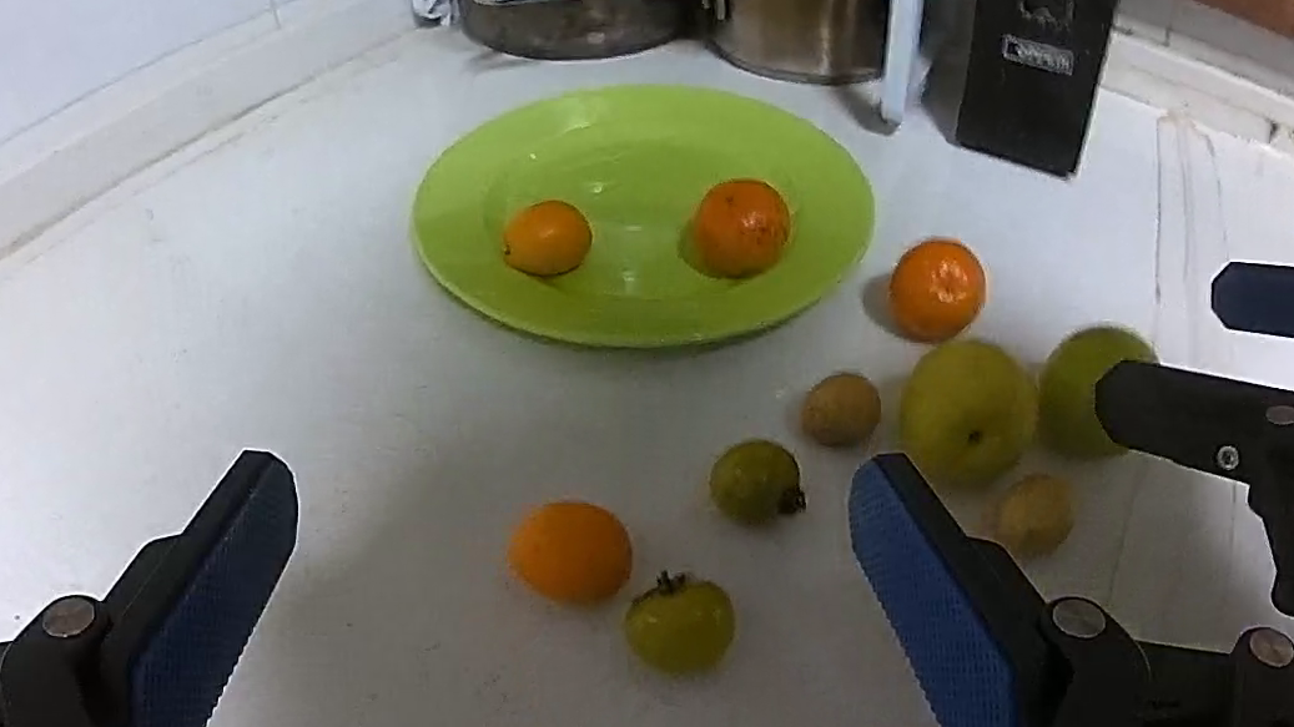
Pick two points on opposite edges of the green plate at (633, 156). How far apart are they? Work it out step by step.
Actual size ≈ 21.6 cm
Edge pixels: (413, 216), (872, 216)
Size in pixels = 872 − 413 = 459 px
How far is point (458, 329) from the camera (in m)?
0.323
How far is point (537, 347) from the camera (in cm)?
31.1
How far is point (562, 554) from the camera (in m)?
0.206
